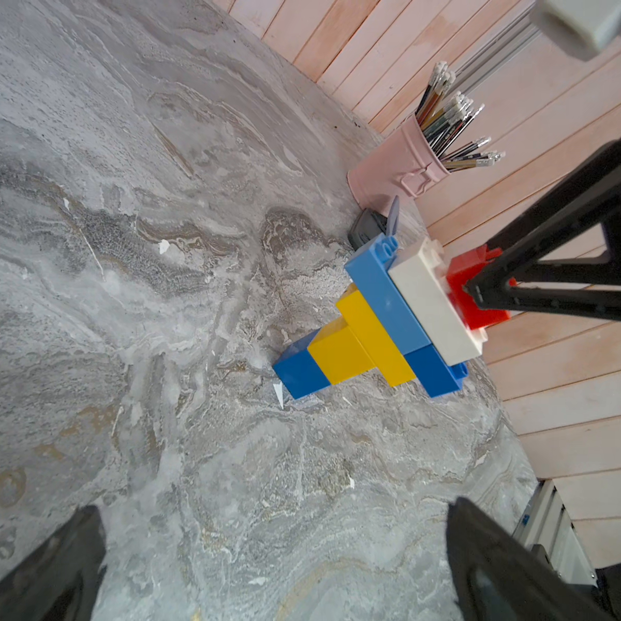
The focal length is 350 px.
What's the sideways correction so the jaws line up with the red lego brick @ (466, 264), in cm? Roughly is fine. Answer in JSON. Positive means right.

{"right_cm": 10}

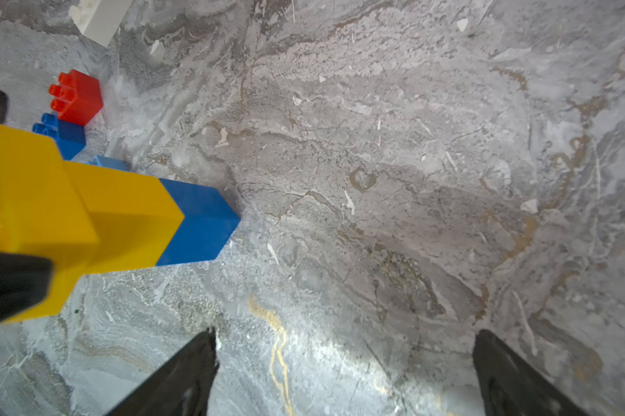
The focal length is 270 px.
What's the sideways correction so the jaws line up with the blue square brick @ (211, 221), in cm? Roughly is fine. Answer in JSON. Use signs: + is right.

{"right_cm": -8}

